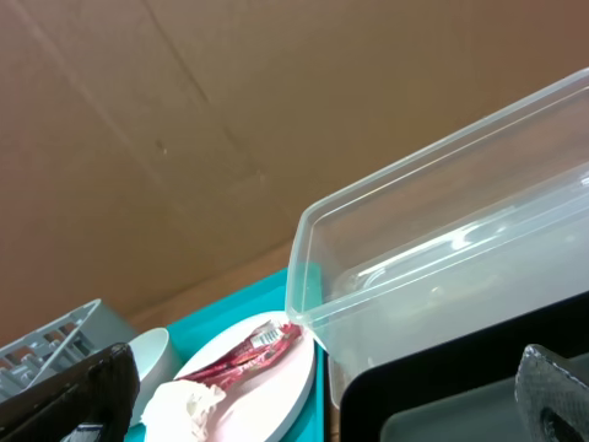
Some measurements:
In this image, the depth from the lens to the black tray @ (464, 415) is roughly 0.249 m.
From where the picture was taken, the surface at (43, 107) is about 0.598 m away.
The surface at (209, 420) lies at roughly 0.375 m from the camera.
